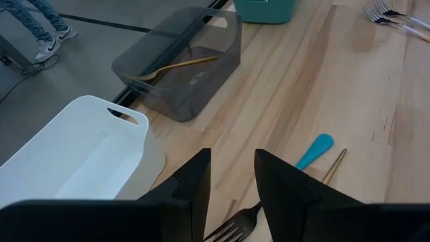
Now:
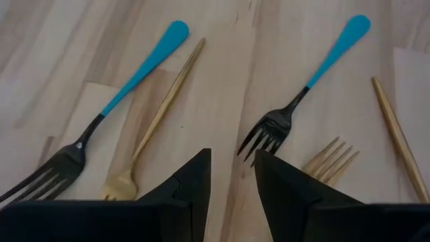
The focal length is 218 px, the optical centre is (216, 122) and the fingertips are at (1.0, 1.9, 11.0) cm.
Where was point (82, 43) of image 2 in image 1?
[257, 141]
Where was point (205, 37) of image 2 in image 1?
[347, 148]
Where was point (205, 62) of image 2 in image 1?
[348, 167]
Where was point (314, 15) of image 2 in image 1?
out of view
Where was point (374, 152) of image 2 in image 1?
out of view
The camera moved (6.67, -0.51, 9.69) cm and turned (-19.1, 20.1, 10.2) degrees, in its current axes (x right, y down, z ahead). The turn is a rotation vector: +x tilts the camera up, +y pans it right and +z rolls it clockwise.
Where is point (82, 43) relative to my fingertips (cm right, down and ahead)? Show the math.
Match in image 1: (257, 141)
Lens distortion: small
Without the rotation = (257, 141) rotated by (19.1, -20.1, -10.2) degrees = (176, 66)
Disparity in x = 176 - 82 = 94 px
Pixels from centre = 176 - 216 = -40 px
Depth = (focal length * move right - pixels from centre * move ahead) / disparity = (218 * 6.67 - (-40) * 9.69) / 94 = (1454.06 - (-387.6)) / 94 = 1841.66 / 94 = 19.6 cm
Right of the camera = (x - centre x) * depth / focal length = (82 - 216) * 19.6 / 218 = -12.0 cm
Down from the camera = (y - centre y) * depth / focal length = (43 - 122) * 19.6 / 218 = -7.1 cm
Offset = (right, down, depth) - fingertips = (-12.0, -7.1, 19.6) - (1.0, 1.9, 11.0) = (-13.0, -9.0, 8.6) cm
Between the fingers? no
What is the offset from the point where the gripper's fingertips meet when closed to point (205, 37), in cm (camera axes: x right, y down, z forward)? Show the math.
Match in image 1: (347, 148)
Lens distortion: small
Without the rotation = (347, 148) rotated by (19.1, -20.1, -10.2) degrees = (256, 60)
Disparity in x = 256 - 205 = 51 px
Pixels from centre = 256 - 216 = 40 px
Depth = (focal length * move right - pixels from centre * move ahead) / disparity = (218 * 6.67 - 40 * 9.69) / 51 = (1454.06 - 387.6) / 51 = 1066.46 / 51 = 20.9 cm
Right of the camera = (x - centre x) * depth / focal length = (205 - 216) * 20.9 / 218 = -1.1 cm
Down from the camera = (y - centre y) * depth / focal length = (37 - 122) * 20.9 / 218 = -8.1 cm
Offset = (right, down, depth) - fingertips = (-1.1, -8.1, 20.9) - (1.0, 1.9, 11.0) = (-2.1, -10.0, 9.9) cm
Between the fingers? no
